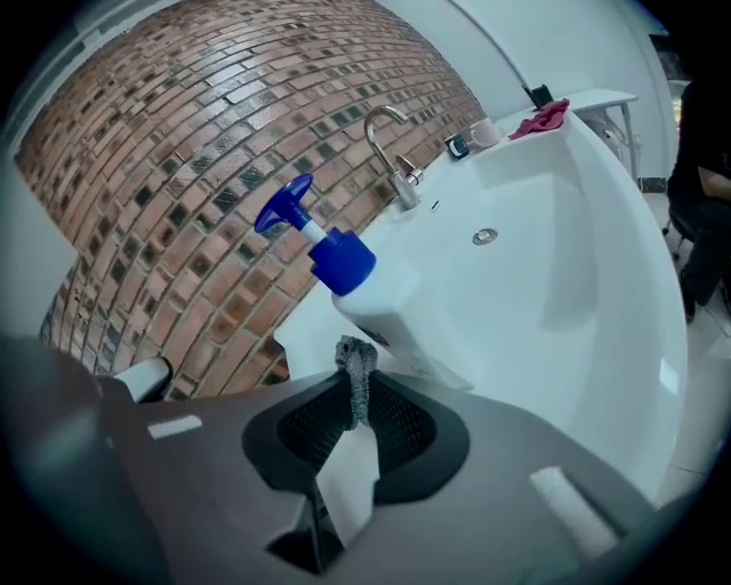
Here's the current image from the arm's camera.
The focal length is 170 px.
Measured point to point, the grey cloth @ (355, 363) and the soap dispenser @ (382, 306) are fifty-six millimetres apart.
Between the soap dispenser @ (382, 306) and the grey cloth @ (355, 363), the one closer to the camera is the soap dispenser.
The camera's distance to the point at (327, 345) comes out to three hundred six millimetres.
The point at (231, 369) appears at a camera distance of three hundred forty-one millimetres.
